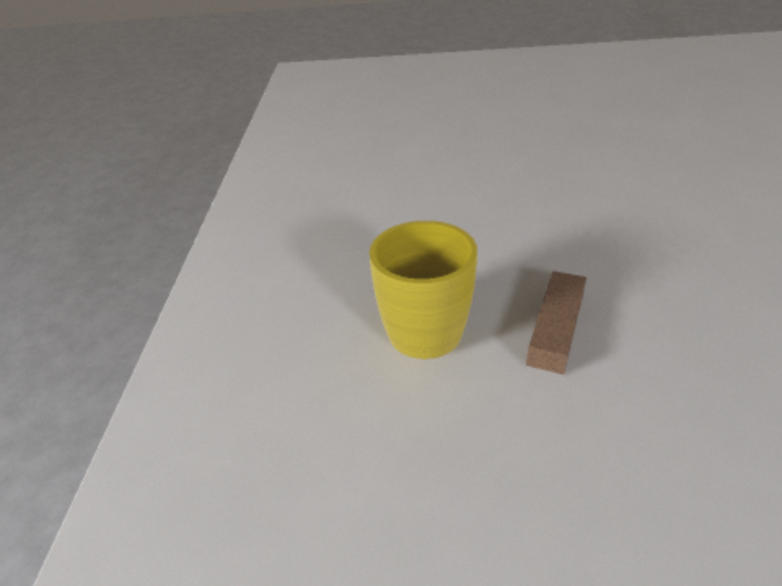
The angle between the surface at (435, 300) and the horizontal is 88°.
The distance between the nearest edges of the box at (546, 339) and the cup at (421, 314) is 0.045 meters.
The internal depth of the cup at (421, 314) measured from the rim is 0.067 meters.
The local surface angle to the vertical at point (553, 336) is 90°.
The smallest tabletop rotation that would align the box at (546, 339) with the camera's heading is 25°.
